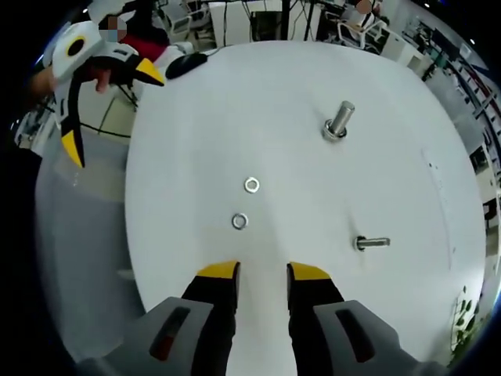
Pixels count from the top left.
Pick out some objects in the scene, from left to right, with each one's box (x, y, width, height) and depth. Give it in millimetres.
- black computer mouse: [165, 52, 42, 27]; 268 mm
- silver metal bolt: [323, 101, 32, 41]; 197 mm
- metal nut: [323, 120, 25, 22]; 206 mm
- silver metal bolt: [353, 236, 38, 15]; 161 mm

